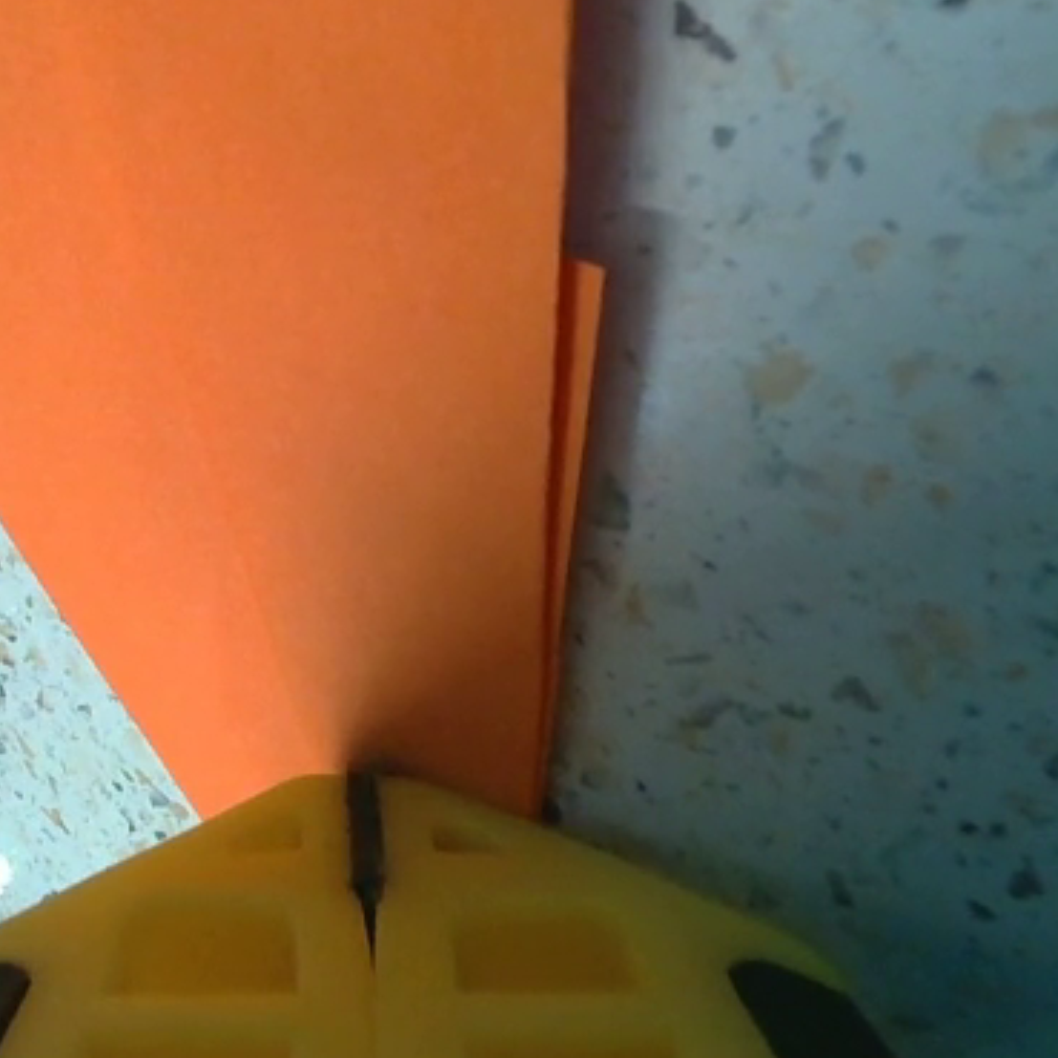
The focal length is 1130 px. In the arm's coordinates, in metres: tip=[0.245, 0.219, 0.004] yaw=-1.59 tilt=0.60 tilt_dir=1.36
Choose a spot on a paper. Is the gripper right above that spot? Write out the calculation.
Paper: pixel (187, 156)
Spot straight below the gripper: (387, 833)
Error right in the image ~ -0.014 m
Error up in the image ~ 0.056 m
Image right, in the arm's axes = (cos(yaw), sin(yaw)) = (cos(-1.59), sin(-1.59)) = (-0.019, -1.000)
Image up, in the arm's axes = (-sin(yaw), cos(yaw)) = (1.000, -0.019)
Move = error right * image right + error up * image up = -0.014 * (-0.019, -1.000) + 0.056 * (1.000, -0.019) = (0.056, 0.013) m
Target = tip + move = (0.245, 0.219) + (0.056, 0.013) = (0.301, 0.232) m
Length of the move = sqrt(0.056**2 + 0.013**2) = 0.057 m
Lined up (within 0.02 m)? 0.057 >= 0.02, so no
